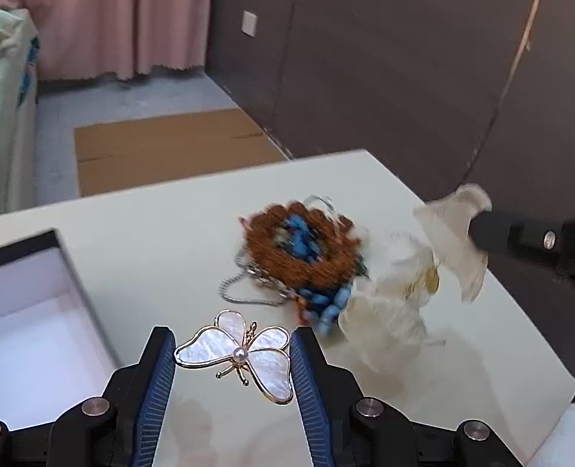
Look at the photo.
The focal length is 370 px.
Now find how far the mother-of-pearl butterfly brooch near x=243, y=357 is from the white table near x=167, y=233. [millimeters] Approx. 190 mm
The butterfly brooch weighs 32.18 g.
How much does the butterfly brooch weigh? The butterfly brooch weighs 32.18 g.
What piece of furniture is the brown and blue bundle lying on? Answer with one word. Table
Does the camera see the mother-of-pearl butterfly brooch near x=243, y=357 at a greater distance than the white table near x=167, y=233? No
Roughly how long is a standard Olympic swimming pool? 50 metres
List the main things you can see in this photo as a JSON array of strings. ["butterfly brooch", "black gripper fingers", "white table", "brown and blue bundle", "silver chain", "crumpled whitish pieces", "white container with a dark rim", "brown flat sheet on the floor", "pink curtain", "dark wall"]
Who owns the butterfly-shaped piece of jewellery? Can't tell from the photo.
